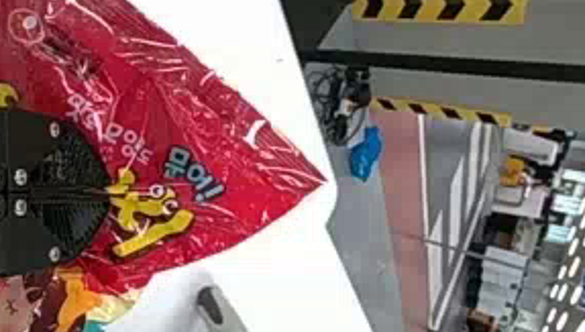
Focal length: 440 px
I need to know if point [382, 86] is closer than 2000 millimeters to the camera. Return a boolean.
False
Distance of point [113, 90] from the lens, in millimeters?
203 millimeters
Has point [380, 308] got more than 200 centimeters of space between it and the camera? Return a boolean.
True
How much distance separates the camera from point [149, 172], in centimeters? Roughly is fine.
21 centimeters
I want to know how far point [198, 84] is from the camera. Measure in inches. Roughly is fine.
8 inches
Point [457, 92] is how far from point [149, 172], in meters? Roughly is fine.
2.51 meters
